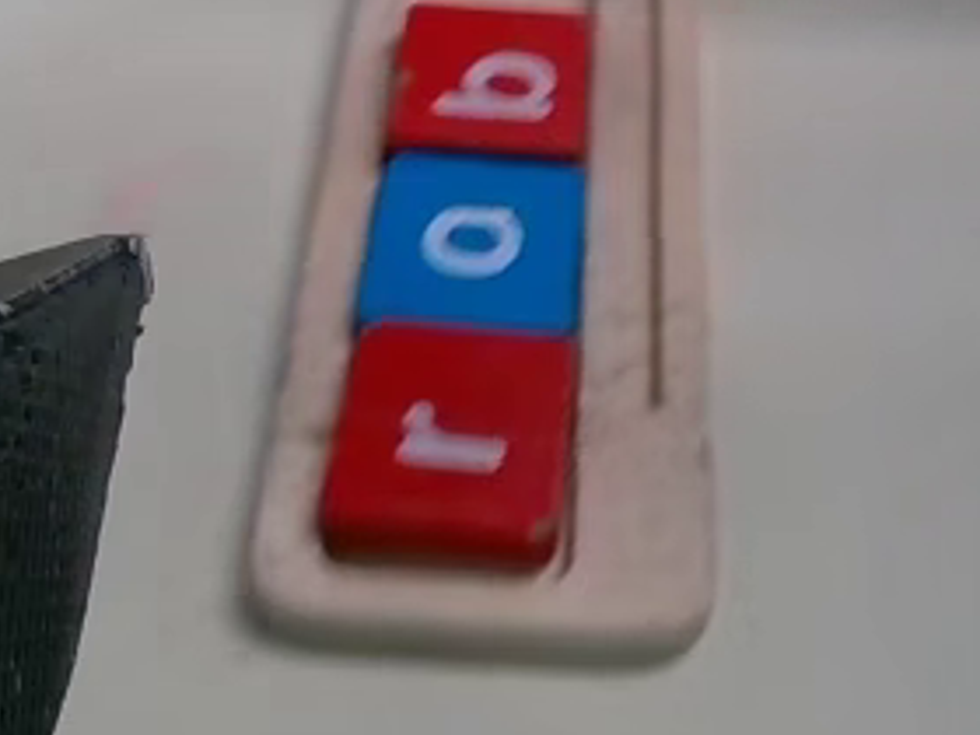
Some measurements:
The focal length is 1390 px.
- How wide must the gripper open to fit around the blue block @ (x=474, y=236)?
- 3.1 centimetres
- For this image, determine the depth of the blue block @ (x=474, y=236).
- 20.2 centimetres
